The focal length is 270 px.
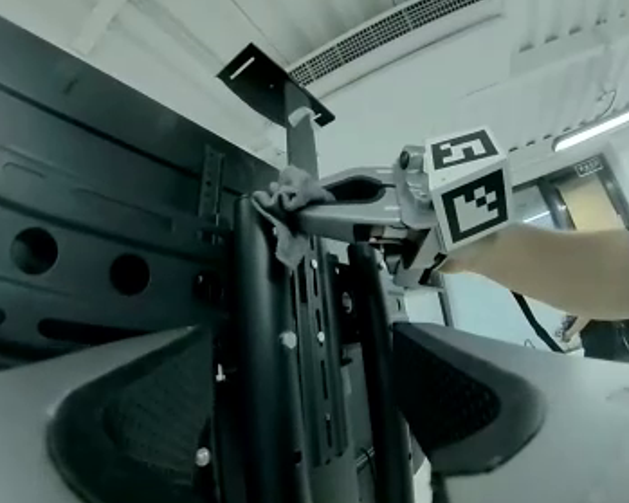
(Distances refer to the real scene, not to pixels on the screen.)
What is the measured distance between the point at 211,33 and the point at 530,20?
2.131 m

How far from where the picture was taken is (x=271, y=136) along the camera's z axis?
5.653 feet

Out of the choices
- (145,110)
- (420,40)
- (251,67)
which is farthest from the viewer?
(420,40)

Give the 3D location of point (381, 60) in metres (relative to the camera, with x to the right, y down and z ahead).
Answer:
(0.373, -1.013, 1.215)

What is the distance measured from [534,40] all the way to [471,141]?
2335 millimetres

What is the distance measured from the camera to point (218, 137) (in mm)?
434

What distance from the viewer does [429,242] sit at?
22.3 centimetres

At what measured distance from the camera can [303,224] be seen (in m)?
0.249

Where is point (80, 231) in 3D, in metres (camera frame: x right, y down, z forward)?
(-0.162, -0.007, 0.154)

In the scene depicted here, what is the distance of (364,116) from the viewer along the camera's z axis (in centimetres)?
164.2

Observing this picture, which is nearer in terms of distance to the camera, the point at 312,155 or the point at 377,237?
the point at 377,237

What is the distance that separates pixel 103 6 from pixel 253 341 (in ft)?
5.509

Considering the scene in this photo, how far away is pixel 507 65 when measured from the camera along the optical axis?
1230mm

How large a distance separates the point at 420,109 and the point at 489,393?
77.16 inches

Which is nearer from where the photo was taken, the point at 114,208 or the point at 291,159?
the point at 114,208

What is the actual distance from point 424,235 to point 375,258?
0.193m

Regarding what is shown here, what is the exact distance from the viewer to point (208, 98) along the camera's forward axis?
163.0 centimetres

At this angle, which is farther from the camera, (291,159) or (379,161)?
(379,161)

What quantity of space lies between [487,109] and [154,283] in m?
2.876

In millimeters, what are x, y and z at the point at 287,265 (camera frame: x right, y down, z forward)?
(-24, 13, 240)

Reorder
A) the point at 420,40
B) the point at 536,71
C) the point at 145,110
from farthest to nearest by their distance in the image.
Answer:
the point at 536,71 > the point at 420,40 > the point at 145,110

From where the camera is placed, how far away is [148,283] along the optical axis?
0.621 ft

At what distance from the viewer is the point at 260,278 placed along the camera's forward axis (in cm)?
22.6
